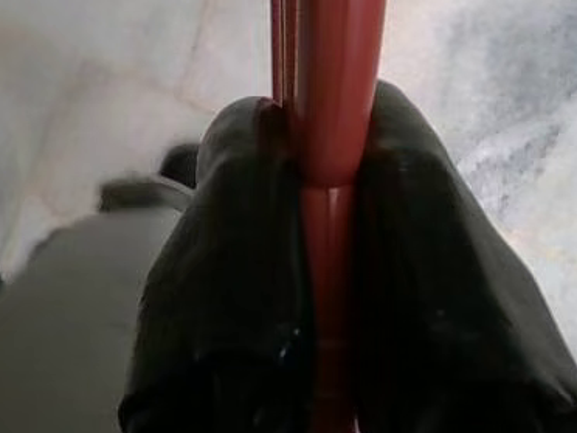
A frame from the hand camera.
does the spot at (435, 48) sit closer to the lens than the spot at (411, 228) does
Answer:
nope
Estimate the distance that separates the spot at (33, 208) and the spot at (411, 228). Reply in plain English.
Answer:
Between the spot at (33, 208) and the spot at (411, 228), the distance is 0.604 m.
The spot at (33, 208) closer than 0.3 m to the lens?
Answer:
nope
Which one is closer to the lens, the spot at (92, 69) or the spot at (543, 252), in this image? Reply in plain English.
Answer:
The nearer to the camera, of the spot at (92, 69) and the spot at (543, 252), is the spot at (92, 69).
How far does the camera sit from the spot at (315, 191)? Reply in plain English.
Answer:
Relative to the camera, the spot at (315, 191) sits at a depth of 0.071 m.
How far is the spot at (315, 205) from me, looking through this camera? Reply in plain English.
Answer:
From the lens, the spot at (315, 205) is about 0.071 m away.
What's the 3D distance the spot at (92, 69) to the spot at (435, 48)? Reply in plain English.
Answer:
The estimated distance from the spot at (435, 48) to the spot at (92, 69) is 0.340 m.
